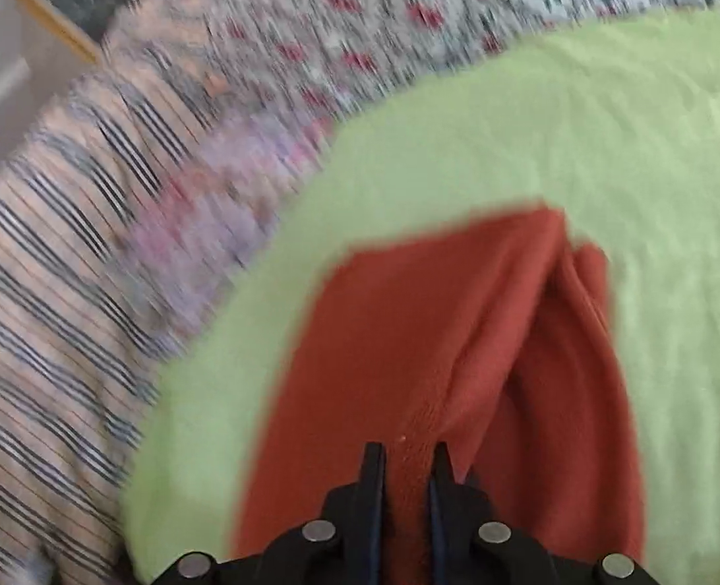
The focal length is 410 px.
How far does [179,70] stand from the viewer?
0.591 meters

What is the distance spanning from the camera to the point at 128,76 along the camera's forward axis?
550 millimetres

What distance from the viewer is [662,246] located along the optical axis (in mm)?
185

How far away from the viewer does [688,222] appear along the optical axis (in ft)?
0.585

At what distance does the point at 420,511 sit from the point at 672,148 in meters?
0.276

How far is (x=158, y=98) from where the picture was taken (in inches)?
23.07

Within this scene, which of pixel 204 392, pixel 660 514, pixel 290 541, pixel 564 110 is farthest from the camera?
pixel 204 392

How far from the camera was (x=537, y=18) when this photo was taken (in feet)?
1.074

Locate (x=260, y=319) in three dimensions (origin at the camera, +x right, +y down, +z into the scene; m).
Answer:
(-0.118, 0.030, 0.470)

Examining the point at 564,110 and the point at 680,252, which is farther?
the point at 564,110

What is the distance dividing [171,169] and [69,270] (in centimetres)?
24.2

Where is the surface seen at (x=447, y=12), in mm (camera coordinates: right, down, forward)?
(86, -324, 373)

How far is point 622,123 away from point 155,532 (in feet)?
1.970

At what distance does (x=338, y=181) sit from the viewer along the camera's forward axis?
52.2 centimetres

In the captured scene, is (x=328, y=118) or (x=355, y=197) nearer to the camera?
(x=355, y=197)

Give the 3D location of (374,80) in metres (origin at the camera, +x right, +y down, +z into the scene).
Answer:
(0.012, -0.305, 0.522)

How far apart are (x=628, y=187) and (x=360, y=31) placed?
15.61 inches

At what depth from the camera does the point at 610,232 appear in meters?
0.215

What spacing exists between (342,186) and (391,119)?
113mm

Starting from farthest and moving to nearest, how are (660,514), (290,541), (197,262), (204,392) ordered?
(197,262) > (204,392) > (660,514) > (290,541)

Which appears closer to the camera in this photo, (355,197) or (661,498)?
(661,498)

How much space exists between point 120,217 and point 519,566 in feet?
2.344

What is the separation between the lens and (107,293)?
1.859ft
